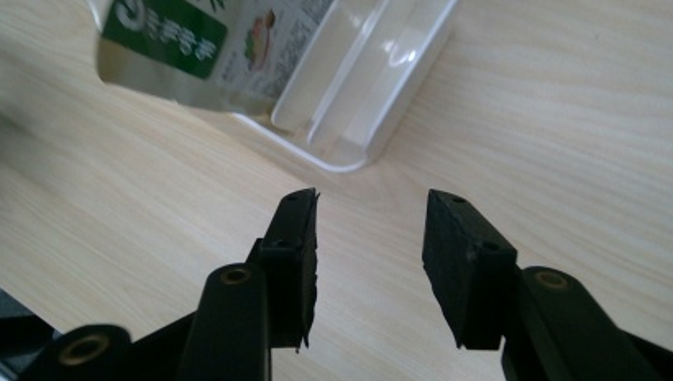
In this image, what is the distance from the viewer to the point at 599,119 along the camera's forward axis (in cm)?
22.1

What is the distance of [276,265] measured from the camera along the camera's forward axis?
0.07 m

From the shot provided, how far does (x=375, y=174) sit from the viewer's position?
25.2cm

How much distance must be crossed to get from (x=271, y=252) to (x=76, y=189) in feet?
1.07

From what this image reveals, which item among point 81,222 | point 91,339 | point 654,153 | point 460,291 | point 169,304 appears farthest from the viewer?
point 81,222

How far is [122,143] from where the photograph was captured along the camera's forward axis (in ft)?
0.99

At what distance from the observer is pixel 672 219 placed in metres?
0.21

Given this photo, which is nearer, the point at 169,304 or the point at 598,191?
the point at 598,191

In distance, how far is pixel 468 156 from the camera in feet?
0.78

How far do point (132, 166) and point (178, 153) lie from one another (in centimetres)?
4.6

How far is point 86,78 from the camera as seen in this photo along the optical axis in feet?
1.03

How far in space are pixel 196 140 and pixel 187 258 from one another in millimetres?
95

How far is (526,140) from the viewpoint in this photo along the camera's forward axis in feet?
0.76

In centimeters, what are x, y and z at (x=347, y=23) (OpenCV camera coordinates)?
(0.8, -12.1, 25.8)

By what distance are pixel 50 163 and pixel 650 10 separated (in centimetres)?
47.1

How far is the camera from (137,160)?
0.30 m

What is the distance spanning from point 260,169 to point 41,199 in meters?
0.22

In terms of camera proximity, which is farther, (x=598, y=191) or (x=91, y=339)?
(x=598, y=191)

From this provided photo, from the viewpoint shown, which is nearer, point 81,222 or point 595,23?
point 595,23

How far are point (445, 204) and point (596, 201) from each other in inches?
7.41

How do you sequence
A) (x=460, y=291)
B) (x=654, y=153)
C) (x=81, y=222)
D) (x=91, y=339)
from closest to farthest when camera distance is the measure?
(x=91, y=339)
(x=460, y=291)
(x=654, y=153)
(x=81, y=222)

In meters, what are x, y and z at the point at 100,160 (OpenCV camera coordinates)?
(-0.205, -0.026, 0.308)

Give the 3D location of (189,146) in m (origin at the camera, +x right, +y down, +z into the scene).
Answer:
(-0.119, -0.035, 0.287)
